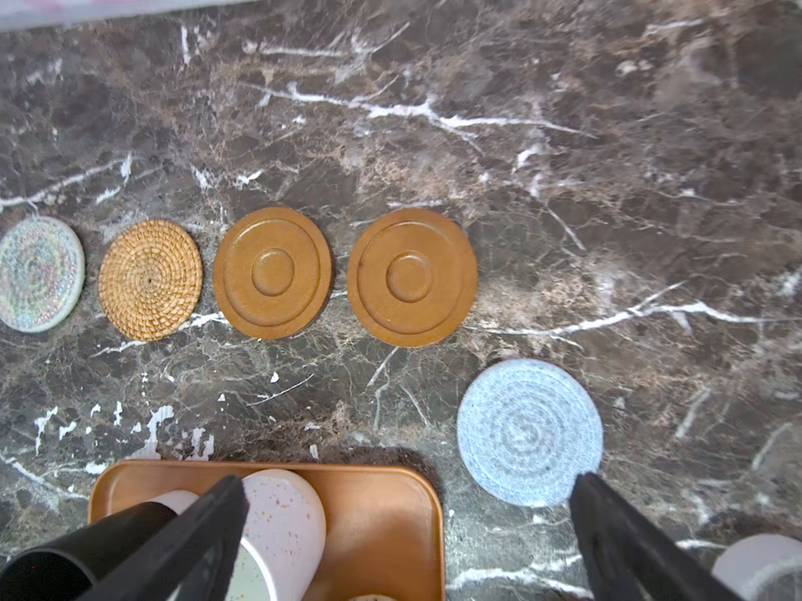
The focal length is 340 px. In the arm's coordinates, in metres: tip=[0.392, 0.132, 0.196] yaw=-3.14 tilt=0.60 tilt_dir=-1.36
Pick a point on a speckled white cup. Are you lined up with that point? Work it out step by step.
Speckled white cup: at (283, 535)
Spot straight below the gripper: (434, 393)
Offset right in the image ≈ -0.091 m
Offset up in the image ≈ -0.072 m
Image right, in the arm's axes = (cos(yaw), sin(yaw)) = (cos(-3.14), sin(-3.14)) = (-1.000, -0.002)
Image up, in the arm's axes = (-sin(yaw), cos(yaw)) = (0.002, -1.000)
Move = offset right × image right + offset up × image up = -0.091 × (-1.000, -0.002) + (-0.072) × (0.002, -1.000) = (0.091, 0.072) m
Target = tip + move = (0.392, 0.132) + (0.091, 0.072) = (0.483, 0.204) m
Length of the move = √(0.091² + 0.072²) = 0.116 m
Lined up (within 0.02 m)? 0.116 ≥ 0.02, so no
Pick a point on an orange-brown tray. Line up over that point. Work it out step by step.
Orange-brown tray: at (384, 556)
Spot straight below the gripper: (434, 393)
Offset right in the image ≈ -0.041 m
Offset up in the image ≈ -0.119 m
Image right, in the arm's axes = (cos(yaw), sin(yaw)) = (cos(-3.14), sin(-3.14)) = (-1.000, -0.002)
Image up, in the arm's axes = (-sin(yaw), cos(yaw)) = (0.002, -1.000)
Move = offset right × image right + offset up × image up = -0.041 × (-1.000, -0.002) + (-0.119) × (0.002, -1.000) = (0.041, 0.119) m
Target = tip + move = (0.392, 0.132) + (0.041, 0.119) = (0.433, 0.251) m
Length of the move = √(0.041² + 0.119²) = 0.126 m
Lined up before the move (within 0.02 m)? 0.126 ≥ 0.02, so no
